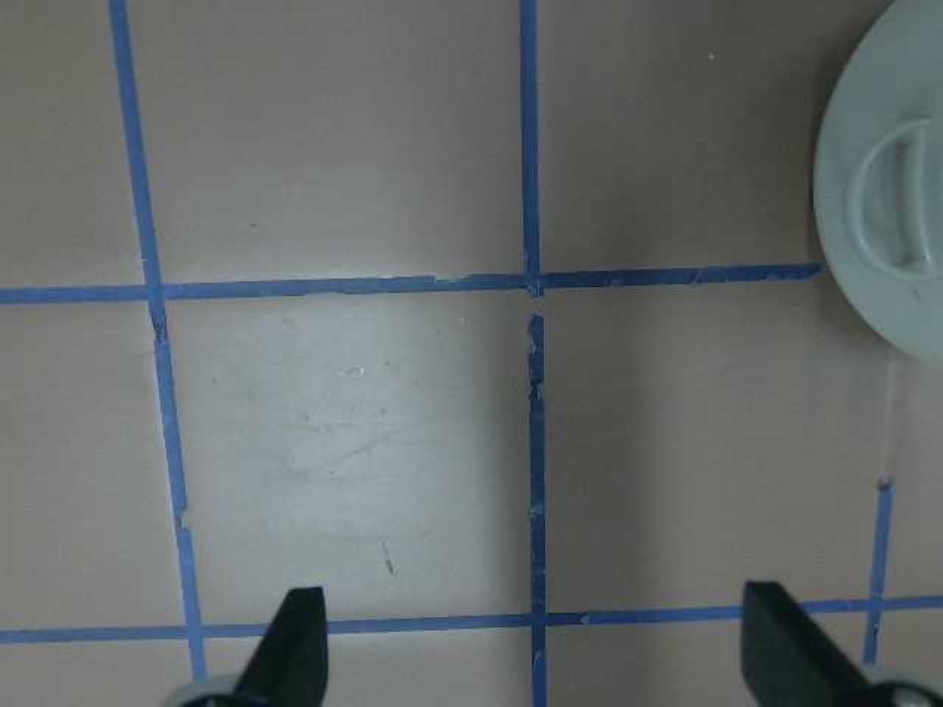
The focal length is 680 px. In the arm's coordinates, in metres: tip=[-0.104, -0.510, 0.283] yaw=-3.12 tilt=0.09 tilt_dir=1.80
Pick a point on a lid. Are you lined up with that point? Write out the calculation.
Lid: pixel (878, 158)
Spot straight below the gripper: (486, 359)
Gap right in the image ≈ 0.179 m
Gap up in the image ≈ 0.115 m
Image right, in the arm's axes = (cos(yaw), sin(yaw)) = (cos(-3.12), sin(-3.12)) = (-1.000, -0.022)
Image up, in the arm's axes = (-sin(yaw), cos(yaw)) = (0.022, -1.000)
Move = gap right × image right + gap up × image up = 0.179 × (-1.000, -0.022) + 0.115 × (0.022, -1.000) = (-0.176, -0.119) m
New position = tip + move = (-0.104, -0.510) + (-0.176, -0.119) = (-0.280, -0.629) m
Distance to move = √((-0.176)² + (-0.119)²) = 0.212 m
Lined up (within 0.02 m)? 0.212 ≥ 0.02, so no
